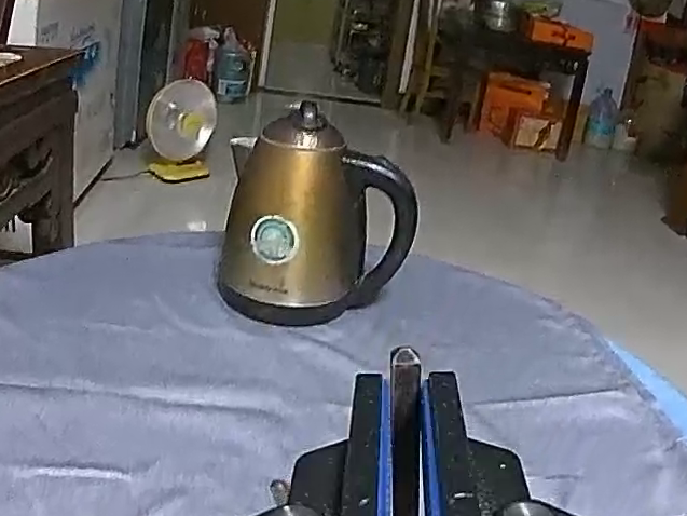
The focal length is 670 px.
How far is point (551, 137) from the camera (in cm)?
461.2
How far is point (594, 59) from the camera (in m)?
5.09
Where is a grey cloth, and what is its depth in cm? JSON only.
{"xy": [71, 431], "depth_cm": 49.7}
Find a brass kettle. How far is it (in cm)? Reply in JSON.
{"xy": [303, 231], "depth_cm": 70.5}
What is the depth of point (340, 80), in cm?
522.9
